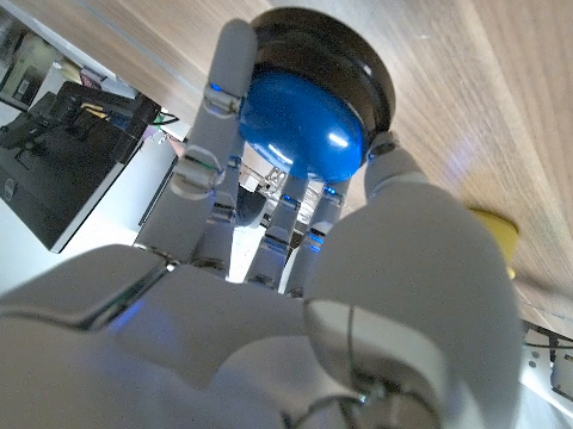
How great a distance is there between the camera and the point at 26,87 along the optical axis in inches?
35.81

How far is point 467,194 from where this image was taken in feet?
0.85

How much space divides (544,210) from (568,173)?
2.48 inches

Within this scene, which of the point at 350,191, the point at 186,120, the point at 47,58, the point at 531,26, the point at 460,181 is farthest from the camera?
the point at 47,58

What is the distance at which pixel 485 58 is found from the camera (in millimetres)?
133

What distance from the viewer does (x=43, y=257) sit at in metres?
2.01

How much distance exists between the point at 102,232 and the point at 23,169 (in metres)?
1.39

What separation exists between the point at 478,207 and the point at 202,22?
31.9 cm

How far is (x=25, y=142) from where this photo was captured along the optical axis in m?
0.83

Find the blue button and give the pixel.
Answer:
(293, 125)

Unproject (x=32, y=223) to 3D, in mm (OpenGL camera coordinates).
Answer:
(-725, -25, -821)

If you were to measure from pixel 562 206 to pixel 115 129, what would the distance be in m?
1.04

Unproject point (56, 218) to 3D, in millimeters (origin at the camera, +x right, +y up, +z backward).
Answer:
(-639, -12, -795)

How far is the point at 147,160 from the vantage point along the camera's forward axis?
224.8 cm

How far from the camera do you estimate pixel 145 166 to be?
2243mm

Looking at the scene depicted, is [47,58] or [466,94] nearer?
[466,94]

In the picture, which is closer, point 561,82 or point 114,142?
point 561,82

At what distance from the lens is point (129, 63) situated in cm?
45.8
